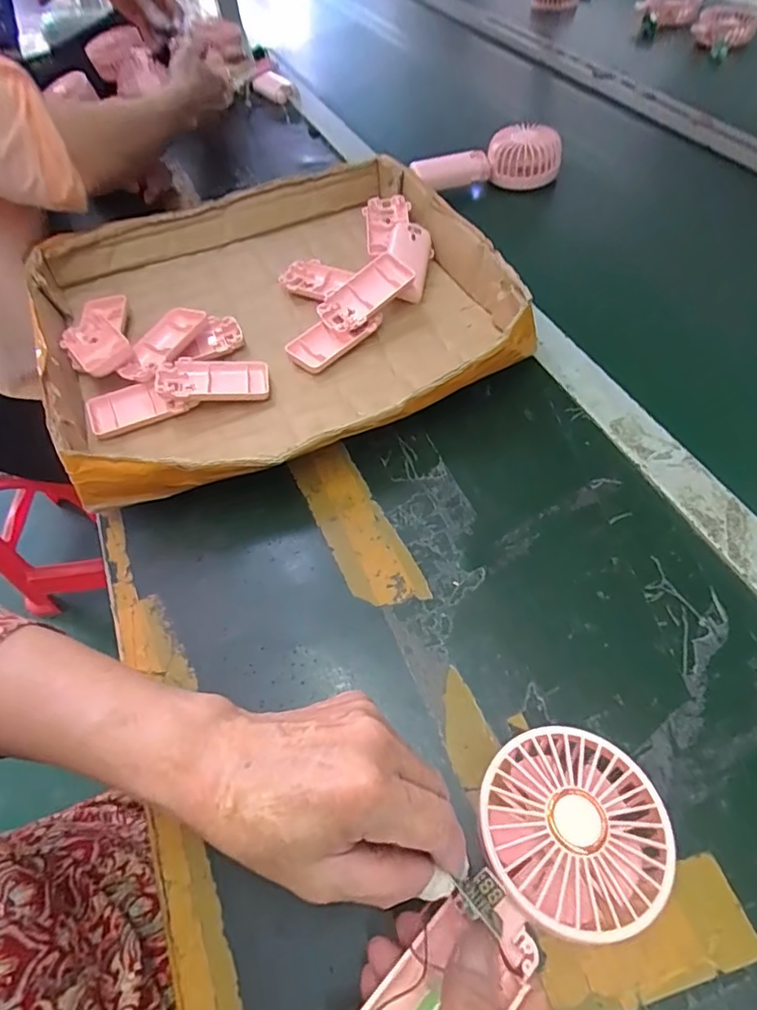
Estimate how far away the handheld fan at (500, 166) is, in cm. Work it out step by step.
Edges: (411, 163), (561, 163)
Physical size ~ 19.0 cm
Size in pixels = 561 - 411 = 150 px
Focal length ~ 550 px
Depth = focal length * physical size / size in pixels = 550 * 19.0 / 150 = 69.7 cm
